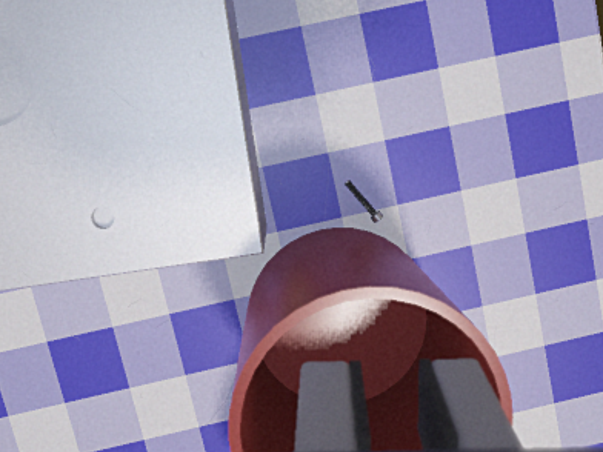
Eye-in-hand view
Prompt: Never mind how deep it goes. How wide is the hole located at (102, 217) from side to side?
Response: 0.7 cm

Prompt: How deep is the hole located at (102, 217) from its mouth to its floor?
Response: 0.3 cm

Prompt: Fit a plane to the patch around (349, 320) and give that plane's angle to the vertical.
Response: 90°

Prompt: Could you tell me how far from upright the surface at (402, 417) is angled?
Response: 0°

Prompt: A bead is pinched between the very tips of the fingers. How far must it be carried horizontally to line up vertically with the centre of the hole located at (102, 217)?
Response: 7.3 cm

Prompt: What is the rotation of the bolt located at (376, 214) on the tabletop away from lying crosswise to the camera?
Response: 49°

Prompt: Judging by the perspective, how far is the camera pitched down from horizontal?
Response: 81°

